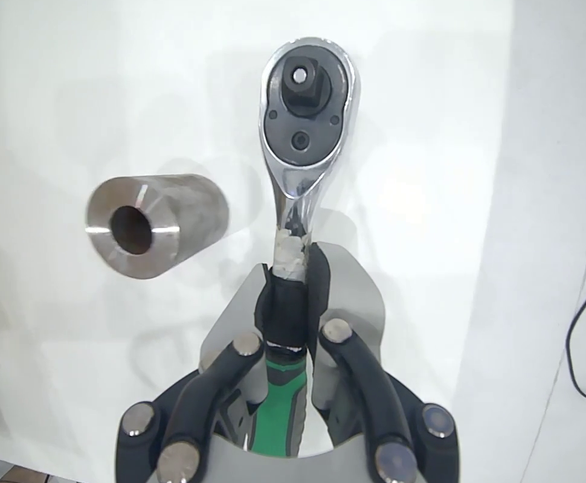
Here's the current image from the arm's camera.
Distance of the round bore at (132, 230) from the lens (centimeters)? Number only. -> 11.4
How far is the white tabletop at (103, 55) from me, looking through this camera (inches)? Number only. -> 5.6
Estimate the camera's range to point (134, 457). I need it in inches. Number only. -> 2.4
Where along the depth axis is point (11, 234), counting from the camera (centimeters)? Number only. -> 18.3
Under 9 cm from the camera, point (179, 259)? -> no
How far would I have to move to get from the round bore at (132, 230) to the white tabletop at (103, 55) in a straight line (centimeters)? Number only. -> 9.7
